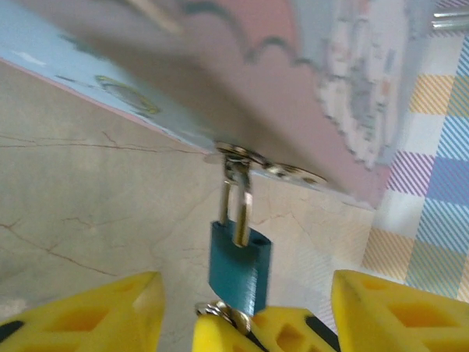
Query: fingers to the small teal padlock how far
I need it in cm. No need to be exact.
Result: 1 cm
